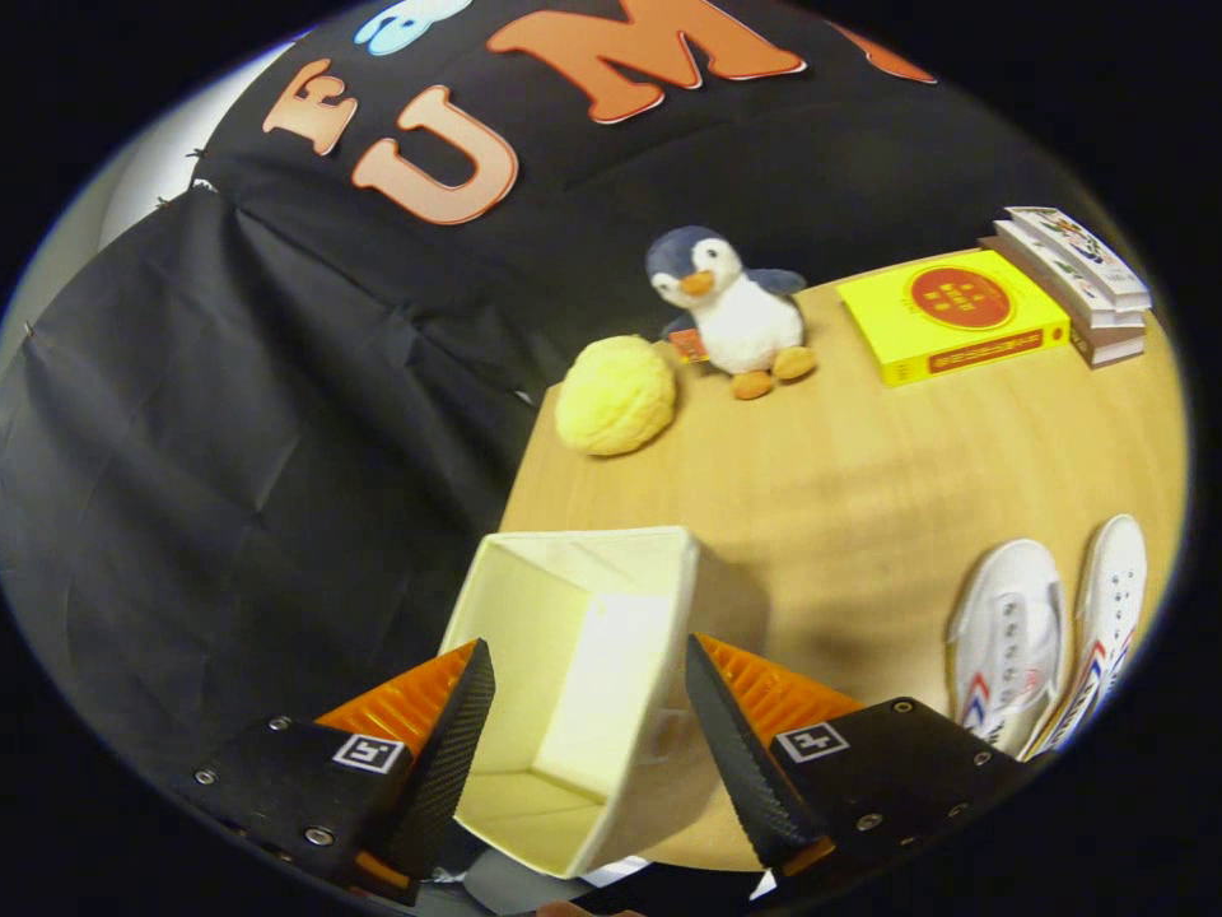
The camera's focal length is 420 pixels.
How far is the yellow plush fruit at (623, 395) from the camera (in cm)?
49.3
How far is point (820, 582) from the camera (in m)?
0.29
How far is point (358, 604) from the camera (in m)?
0.76
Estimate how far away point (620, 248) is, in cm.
61.3
